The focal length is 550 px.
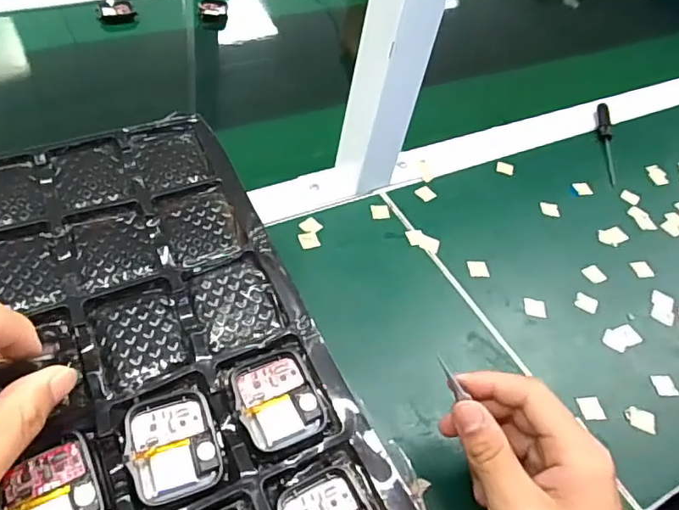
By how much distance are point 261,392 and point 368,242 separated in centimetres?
23.4

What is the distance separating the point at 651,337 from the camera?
1.524 ft

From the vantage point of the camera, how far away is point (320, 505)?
241 millimetres

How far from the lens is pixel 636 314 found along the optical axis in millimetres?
480

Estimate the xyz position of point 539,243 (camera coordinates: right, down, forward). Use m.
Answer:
(0.178, -0.012, 0.515)

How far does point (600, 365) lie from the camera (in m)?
0.443

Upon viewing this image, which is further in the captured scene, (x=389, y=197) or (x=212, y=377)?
(x=389, y=197)

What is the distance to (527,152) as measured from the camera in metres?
0.580

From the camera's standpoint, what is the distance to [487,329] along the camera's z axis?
43.8 centimetres

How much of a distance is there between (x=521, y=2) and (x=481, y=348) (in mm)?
1819

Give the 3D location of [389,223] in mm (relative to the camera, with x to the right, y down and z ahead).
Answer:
(43, -29, 493)

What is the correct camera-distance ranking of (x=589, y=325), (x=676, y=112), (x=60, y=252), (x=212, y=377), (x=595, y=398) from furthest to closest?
(x=676, y=112)
(x=589, y=325)
(x=595, y=398)
(x=60, y=252)
(x=212, y=377)

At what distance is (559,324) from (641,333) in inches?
2.58

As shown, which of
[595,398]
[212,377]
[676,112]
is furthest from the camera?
[676,112]

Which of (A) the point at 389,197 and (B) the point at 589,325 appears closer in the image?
(B) the point at 589,325

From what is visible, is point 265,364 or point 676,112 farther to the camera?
point 676,112

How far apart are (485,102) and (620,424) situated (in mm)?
486

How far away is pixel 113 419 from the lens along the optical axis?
0.792ft

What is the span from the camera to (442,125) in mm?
827

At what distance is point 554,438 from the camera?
306mm

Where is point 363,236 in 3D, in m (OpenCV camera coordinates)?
(0.019, -0.017, 0.477)

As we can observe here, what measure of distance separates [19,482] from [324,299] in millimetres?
255

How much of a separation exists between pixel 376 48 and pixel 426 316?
0.685 feet
